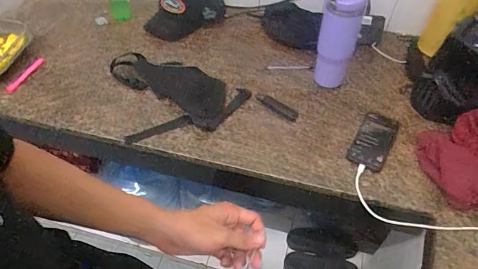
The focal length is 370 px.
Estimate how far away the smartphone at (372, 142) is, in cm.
85.1
